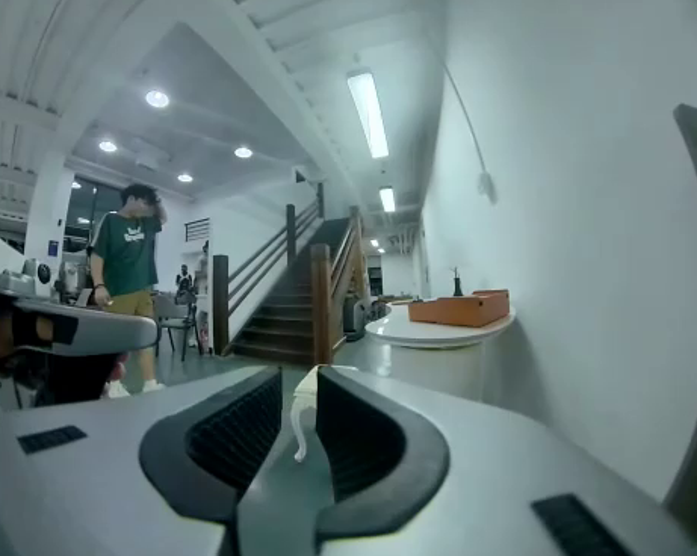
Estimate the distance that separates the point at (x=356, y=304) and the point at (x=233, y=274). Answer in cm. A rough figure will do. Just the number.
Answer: 188
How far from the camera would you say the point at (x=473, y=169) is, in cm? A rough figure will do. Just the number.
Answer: 121
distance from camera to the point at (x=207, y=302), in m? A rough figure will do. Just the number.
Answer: 2.71
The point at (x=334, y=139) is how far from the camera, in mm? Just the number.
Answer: 2502
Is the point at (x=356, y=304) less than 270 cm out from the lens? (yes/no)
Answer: No.
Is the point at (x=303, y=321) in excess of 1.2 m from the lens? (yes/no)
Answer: Yes.
